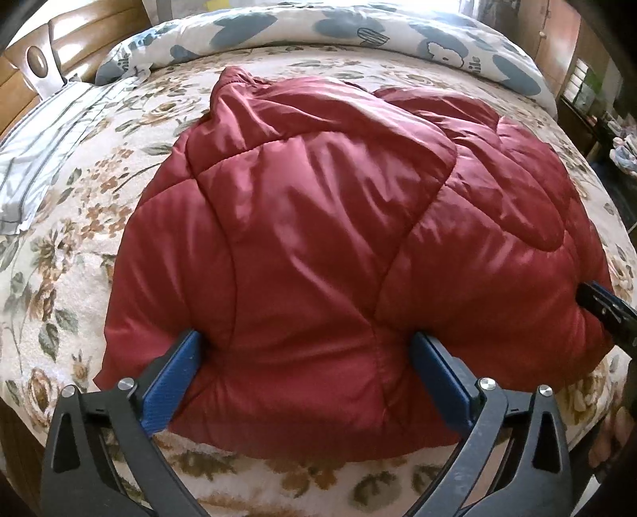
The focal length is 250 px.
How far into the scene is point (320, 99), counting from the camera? Approximately 14.5 cm.
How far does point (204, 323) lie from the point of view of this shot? I'd say 10.4 cm.
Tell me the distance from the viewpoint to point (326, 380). Close to 9.0 cm.
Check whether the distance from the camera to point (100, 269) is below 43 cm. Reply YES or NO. YES.
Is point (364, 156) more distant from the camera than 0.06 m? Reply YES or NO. YES.
